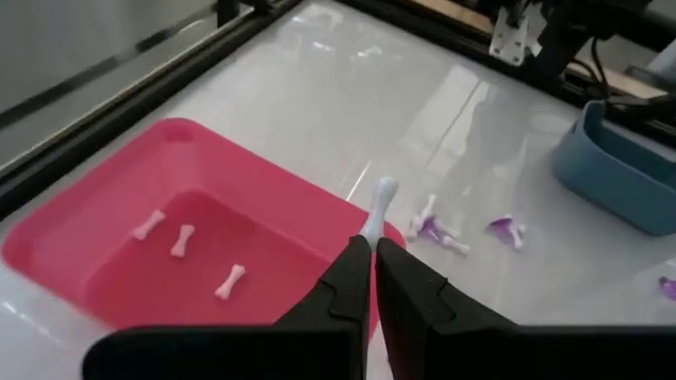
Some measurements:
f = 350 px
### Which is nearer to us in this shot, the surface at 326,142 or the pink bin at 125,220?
pink bin at 125,220

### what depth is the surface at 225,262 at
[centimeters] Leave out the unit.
24.9

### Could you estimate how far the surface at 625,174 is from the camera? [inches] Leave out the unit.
13.0

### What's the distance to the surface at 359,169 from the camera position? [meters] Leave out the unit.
0.332

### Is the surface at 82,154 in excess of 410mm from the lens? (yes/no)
no

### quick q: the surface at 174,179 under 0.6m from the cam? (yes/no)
yes

